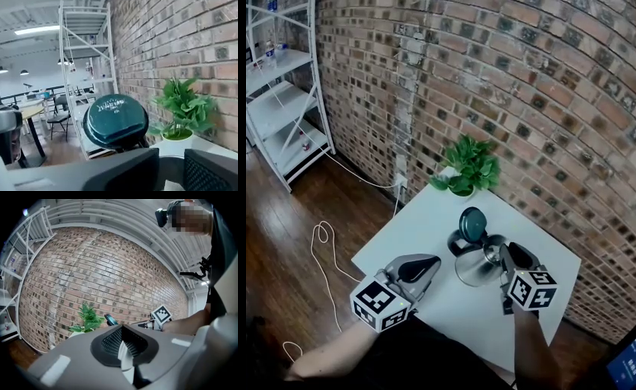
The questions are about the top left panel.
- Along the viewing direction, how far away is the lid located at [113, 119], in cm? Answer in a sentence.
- The distance from the camera to the lid located at [113, 119] is 17.2 centimeters.
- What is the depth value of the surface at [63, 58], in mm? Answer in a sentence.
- The camera is separated from the surface at [63, 58] by 1428 millimeters.
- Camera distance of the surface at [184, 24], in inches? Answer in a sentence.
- The z-distance from the camera to the surface at [184, 24] is 16.4 inches.
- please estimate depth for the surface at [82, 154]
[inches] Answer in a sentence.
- Seen from the camera, the surface at [82, 154] lies at a depth of 82.3 inches.
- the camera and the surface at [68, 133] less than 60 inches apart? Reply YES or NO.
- NO
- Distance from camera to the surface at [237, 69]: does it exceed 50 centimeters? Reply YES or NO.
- NO
